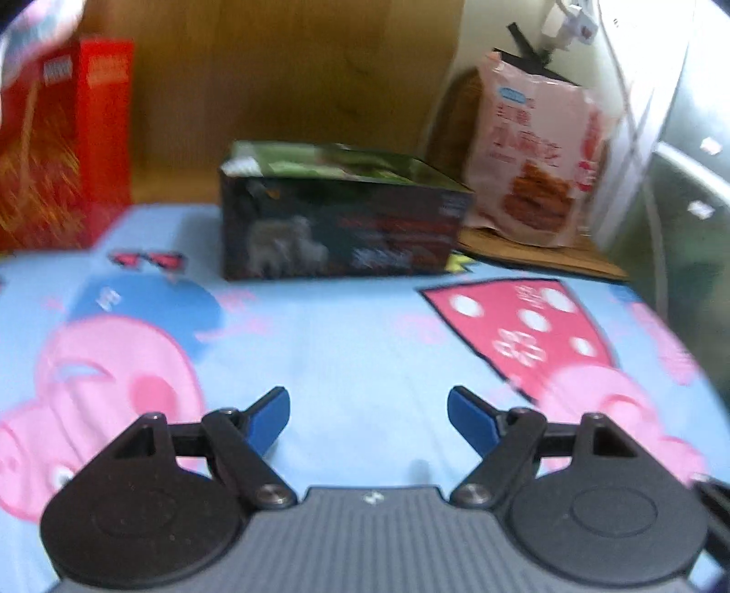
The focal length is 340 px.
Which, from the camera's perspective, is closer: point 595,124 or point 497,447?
point 497,447

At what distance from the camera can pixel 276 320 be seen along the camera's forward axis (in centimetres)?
22.2

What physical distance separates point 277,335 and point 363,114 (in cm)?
28.9

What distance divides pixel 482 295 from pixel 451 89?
0.276 meters

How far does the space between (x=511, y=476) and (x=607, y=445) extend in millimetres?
36

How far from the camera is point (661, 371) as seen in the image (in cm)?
28.0

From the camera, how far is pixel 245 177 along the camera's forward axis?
19.8cm

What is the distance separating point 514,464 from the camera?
0.223 ft

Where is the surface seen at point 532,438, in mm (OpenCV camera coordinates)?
(42, 33, 79)

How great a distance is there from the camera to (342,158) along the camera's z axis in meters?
0.332

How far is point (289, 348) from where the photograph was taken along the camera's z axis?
0.206 meters

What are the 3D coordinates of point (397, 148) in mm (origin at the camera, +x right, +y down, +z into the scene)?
(31, -213, 400)

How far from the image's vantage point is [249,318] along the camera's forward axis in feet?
0.713

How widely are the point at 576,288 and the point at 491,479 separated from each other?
380mm

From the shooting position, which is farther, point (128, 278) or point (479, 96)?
point (479, 96)

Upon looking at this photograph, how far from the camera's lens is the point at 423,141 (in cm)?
40.8

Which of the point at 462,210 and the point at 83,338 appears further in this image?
the point at 462,210

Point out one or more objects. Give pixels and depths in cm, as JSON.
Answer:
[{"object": "open dark tin", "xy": [336, 219], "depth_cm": 24.1}]
